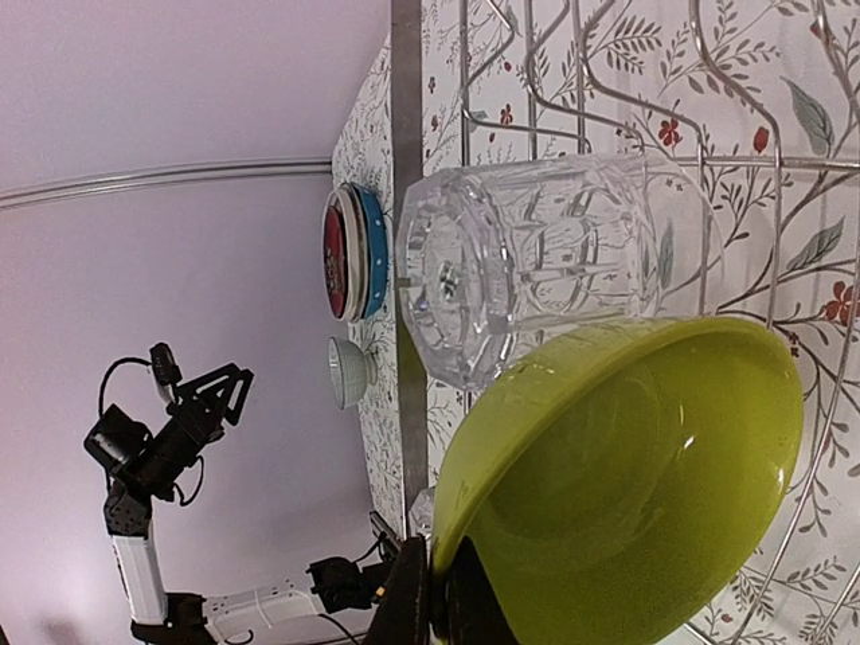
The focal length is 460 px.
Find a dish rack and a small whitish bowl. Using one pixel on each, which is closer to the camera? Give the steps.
Dish rack: at (473, 120), depth: about 33.5 cm
Small whitish bowl: at (351, 366), depth: about 66.1 cm
Comparison: 33.5 < 66.1
Closer to the camera: dish rack
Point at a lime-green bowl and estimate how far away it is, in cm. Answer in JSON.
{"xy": [616, 476], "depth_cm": 14.2}
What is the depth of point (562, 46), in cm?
22.7
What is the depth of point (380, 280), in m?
0.578
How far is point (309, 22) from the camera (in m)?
0.471
